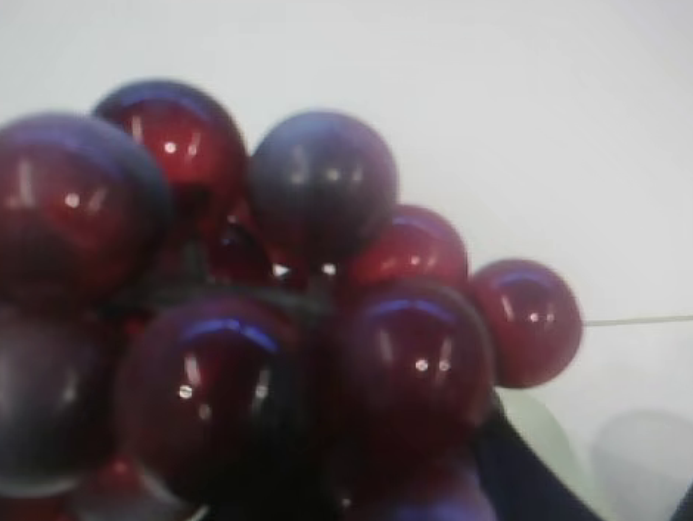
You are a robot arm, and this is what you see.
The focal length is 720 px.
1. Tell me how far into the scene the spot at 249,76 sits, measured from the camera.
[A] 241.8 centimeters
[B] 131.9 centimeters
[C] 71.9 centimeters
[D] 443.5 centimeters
[C] 71.9 centimeters
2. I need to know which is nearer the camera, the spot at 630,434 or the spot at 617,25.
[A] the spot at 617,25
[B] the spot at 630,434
[B] the spot at 630,434
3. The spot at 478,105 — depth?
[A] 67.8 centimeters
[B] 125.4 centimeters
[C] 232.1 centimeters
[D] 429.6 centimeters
[A] 67.8 centimeters
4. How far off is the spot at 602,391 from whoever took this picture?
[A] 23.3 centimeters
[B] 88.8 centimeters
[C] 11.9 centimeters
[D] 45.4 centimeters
[D] 45.4 centimeters
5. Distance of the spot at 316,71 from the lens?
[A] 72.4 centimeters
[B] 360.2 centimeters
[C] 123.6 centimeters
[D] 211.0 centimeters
[A] 72.4 centimeters
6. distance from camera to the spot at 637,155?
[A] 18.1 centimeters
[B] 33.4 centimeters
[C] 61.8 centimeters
[C] 61.8 centimeters
